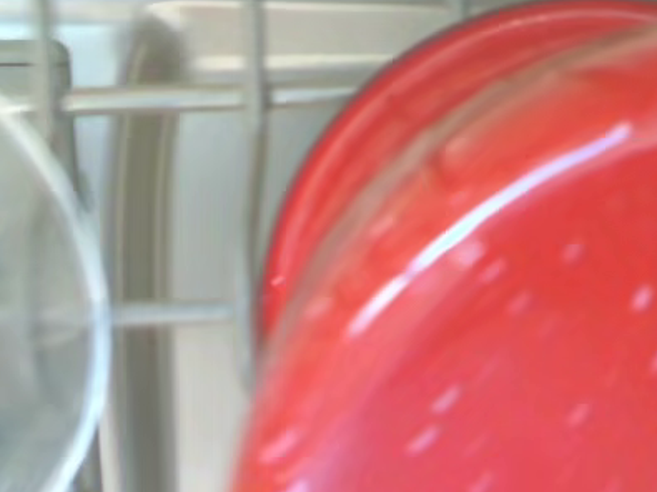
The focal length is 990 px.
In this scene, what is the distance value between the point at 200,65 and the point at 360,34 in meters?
0.07

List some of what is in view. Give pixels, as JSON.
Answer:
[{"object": "glossy red mug", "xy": [609, 334]}]

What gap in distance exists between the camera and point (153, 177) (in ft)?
1.40

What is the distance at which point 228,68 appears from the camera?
16.12 inches

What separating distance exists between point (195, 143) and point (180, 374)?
98 mm

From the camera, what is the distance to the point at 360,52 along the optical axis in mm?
417

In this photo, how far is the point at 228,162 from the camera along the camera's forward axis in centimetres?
42.7

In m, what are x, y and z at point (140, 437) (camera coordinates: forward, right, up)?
(0.431, -0.078, -0.081)

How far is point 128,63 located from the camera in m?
0.41

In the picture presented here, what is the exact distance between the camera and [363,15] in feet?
1.36

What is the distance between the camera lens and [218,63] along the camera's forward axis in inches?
16.08

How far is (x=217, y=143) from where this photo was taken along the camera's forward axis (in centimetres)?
42.5

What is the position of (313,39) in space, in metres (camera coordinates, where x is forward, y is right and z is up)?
(0.415, -0.006, 0.086)
